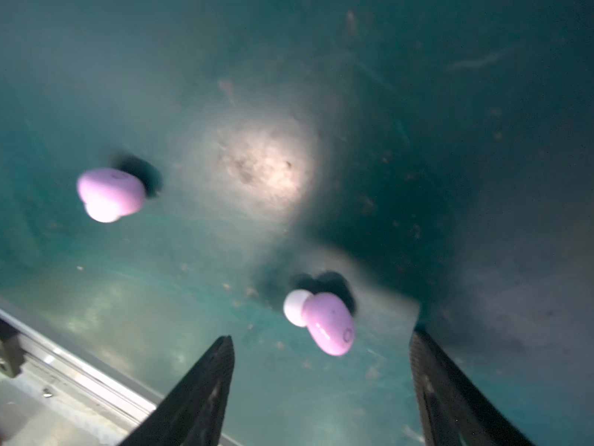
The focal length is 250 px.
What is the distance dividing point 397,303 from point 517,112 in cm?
6.5

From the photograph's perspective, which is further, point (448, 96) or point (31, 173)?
point (31, 173)

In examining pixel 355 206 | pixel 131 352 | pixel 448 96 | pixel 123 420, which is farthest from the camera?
pixel 123 420

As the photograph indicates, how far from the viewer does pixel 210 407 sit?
0.087m

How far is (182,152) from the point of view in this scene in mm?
90

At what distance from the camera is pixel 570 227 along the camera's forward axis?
61mm

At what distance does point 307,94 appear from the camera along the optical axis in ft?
0.220

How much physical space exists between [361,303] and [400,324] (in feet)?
0.054

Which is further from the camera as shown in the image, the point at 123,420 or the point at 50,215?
the point at 123,420

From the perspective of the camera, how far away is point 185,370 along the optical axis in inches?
6.65

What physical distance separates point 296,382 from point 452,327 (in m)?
0.083

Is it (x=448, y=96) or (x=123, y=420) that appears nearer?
(x=448, y=96)

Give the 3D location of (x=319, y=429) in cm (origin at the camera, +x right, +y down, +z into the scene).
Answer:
(1.4, 10.8, 14.9)

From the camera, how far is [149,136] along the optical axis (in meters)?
0.092

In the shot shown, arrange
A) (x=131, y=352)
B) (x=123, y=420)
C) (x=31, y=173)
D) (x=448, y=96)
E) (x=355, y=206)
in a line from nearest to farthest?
(x=448, y=96), (x=355, y=206), (x=31, y=173), (x=131, y=352), (x=123, y=420)

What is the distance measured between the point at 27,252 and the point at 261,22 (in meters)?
0.187

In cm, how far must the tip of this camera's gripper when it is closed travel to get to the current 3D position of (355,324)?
1.9

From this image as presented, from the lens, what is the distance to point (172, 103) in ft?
0.270

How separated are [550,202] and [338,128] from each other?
58 mm

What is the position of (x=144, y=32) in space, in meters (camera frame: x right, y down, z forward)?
(-0.045, -0.053, 0.074)

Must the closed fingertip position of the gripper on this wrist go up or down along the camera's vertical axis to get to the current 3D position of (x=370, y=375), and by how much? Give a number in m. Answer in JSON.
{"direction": "down", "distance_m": 0.020}

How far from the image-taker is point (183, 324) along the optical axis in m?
0.143

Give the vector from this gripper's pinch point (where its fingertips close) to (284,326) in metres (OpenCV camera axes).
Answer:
(-0.011, 0.000, 0.019)

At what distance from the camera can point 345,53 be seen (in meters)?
0.060

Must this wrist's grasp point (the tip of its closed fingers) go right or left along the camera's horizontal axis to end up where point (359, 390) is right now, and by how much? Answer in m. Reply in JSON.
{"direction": "right", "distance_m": 0.024}

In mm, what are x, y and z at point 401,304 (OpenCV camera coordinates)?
(38, 27, 90)

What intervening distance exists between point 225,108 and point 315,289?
69 mm
